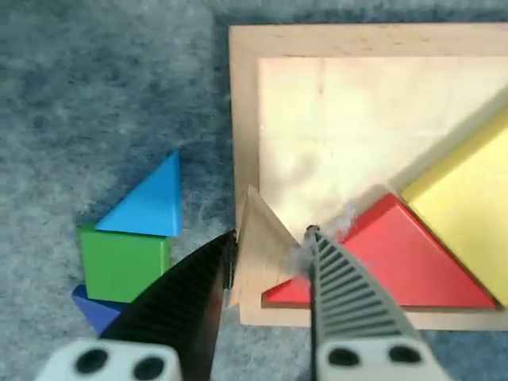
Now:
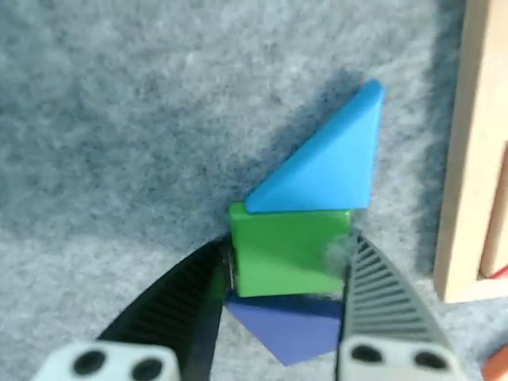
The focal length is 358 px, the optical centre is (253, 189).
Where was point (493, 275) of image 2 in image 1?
[275, 305]
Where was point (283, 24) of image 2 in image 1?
[123, 103]
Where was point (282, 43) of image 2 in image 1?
[122, 114]
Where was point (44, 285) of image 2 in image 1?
out of view
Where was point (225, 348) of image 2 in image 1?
hidden
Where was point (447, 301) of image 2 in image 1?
[241, 322]
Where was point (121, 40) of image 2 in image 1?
[23, 95]
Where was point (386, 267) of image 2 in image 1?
on the gripper
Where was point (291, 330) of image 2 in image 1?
hidden
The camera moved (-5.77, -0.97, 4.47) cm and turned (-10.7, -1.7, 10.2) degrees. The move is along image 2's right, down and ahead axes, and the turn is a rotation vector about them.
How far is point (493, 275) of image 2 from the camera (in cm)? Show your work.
In image 1: (275, 305)
Lens distortion: small
Without the rotation = (275, 305) rotated by (10.7, 1.7, -10.2) degrees = (298, 229)
Disparity in x = 298 − 493 = -195 px
Pixels from centre = 298 − 253 = 45 px
Depth = (focal length × move right − pixels from centre × move ahead) / disparity = (358 × (-5.77) − 45 × 4.47) / (-195) = (-2065.66 − 201.15) / (-195) = -2266.81 / (-195) = 11.6 cm
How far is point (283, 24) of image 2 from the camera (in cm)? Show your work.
In image 1: (123, 103)
Lens distortion: small
Without the rotation = (123, 103) rotated by (10.7, 1.7, -10.2) degrees = (108, 55)
Disparity in x = 108 − 283 = -175 px
Pixels from centre = 108 − 253 = -145 px
Depth = (focal length × move right − pixels from centre × move ahead) / disparity = (358 × (-5.77) − (-145) × 4.47) / (-175) = (-2065.66 − (-648.15)) / (-175) = -1417.51 / (-175) = 8.1 cm
